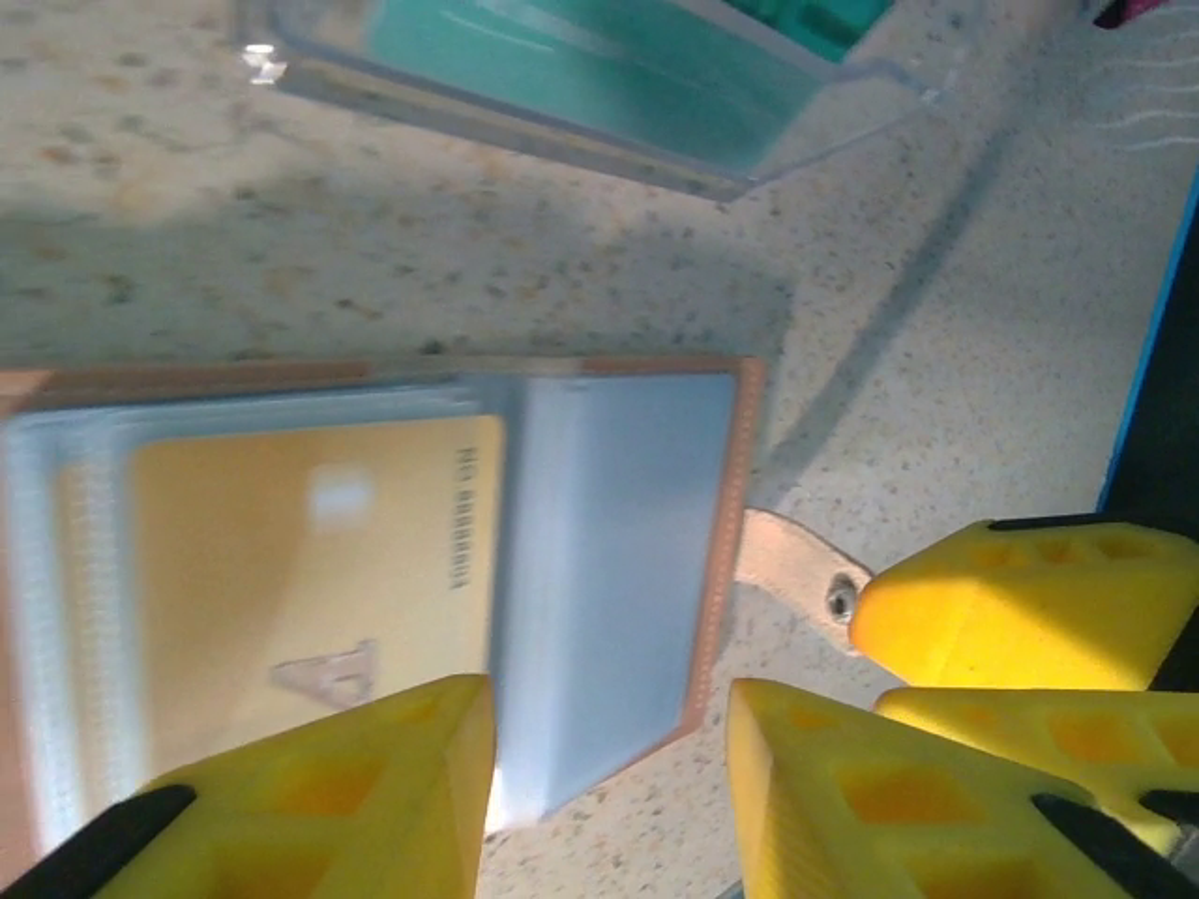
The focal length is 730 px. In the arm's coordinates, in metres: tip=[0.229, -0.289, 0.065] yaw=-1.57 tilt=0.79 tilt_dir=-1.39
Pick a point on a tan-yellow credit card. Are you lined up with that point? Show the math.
Tan-yellow credit card: at (280, 562)
Where the gripper would land if lowered straight down: (435, 595)
Gap right in the image ≈ -0.023 m
Gap up in the image ≈ 0.014 m
Image right, in the arm's axes = (cos(yaw), sin(yaw)) = (cos(-1.57), sin(-1.57)) = (0.001, -1.000)
Image up, in the arm's axes = (-sin(yaw), cos(yaw)) = (1.000, 0.001)
Move = gap right × image right + gap up × image up = -0.023 × (0.001, -1.000) + 0.014 × (1.000, 0.001) = (0.014, 0.023) m
New position = tip + move = (0.229, -0.289) + (0.014, 0.023) = (0.243, -0.266) m
Length of the move = √(0.014² + 0.023²) = 0.027 m
Lined up (within 0.02 m)? 0.027 ≥ 0.02, so no
